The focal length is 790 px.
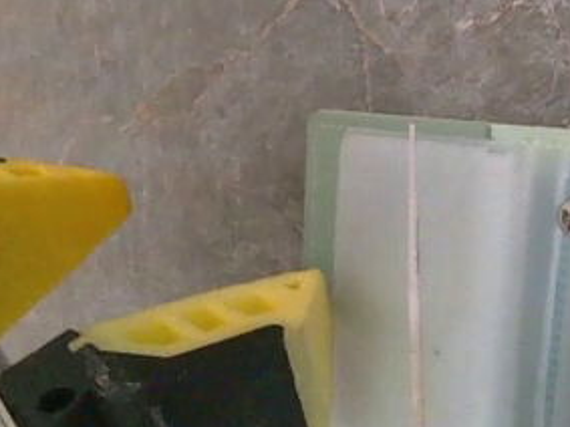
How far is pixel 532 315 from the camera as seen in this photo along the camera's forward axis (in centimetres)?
14.6

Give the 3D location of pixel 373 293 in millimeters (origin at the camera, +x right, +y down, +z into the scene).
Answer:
(22, 20, 196)

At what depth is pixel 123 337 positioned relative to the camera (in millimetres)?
153

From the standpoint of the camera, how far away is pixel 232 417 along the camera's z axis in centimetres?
15.3

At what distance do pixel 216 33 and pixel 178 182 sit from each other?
60 mm

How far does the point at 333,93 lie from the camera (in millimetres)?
210

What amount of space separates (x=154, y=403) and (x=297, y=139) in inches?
4.15

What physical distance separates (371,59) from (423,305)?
0.207 ft

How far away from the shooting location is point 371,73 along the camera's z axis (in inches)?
7.69

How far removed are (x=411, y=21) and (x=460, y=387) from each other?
8.4cm

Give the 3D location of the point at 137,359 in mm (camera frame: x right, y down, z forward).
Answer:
(-25, 26, 144)

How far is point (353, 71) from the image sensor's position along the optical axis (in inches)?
7.96

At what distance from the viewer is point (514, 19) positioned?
0.15 m

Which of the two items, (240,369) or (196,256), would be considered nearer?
(240,369)

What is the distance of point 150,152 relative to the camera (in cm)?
32.1

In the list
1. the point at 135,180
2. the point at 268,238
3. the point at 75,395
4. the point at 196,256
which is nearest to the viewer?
the point at 75,395

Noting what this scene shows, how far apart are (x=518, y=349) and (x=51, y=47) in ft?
1.11

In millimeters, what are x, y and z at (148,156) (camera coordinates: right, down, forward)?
(-52, -22, 324)

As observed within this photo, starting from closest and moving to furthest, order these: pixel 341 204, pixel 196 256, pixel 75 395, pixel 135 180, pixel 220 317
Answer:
1. pixel 75 395
2. pixel 220 317
3. pixel 341 204
4. pixel 196 256
5. pixel 135 180

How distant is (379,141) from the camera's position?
191 millimetres

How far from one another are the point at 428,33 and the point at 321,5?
0.05 meters

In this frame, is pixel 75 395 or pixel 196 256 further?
pixel 196 256
